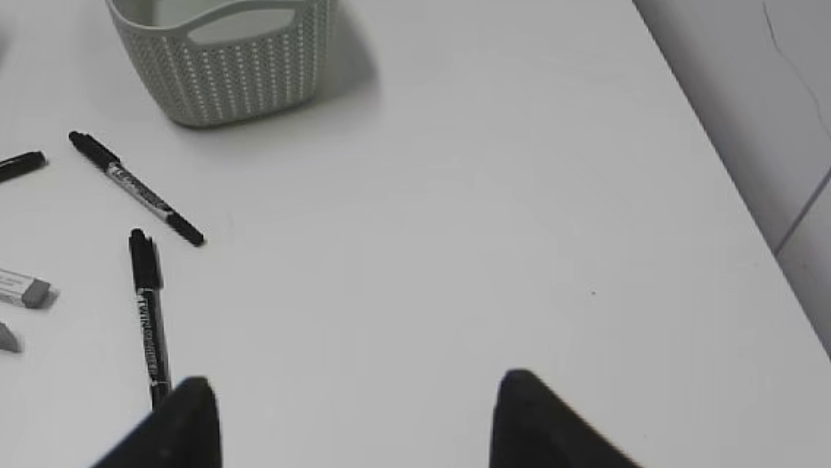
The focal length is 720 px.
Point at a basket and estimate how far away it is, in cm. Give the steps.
Location: (224, 34)
Endpoints: (123, 40), (329, 40)
Span in pixels = 329 − 123 = 206 px
Real span ≈ 13.3 cm
Distance from the camera = focal length × real span ÷ span in pixels = 720 × 13.3 ÷ 206 = 46.5 cm
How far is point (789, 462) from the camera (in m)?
0.357
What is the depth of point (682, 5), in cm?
55.5
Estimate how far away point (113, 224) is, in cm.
46.2
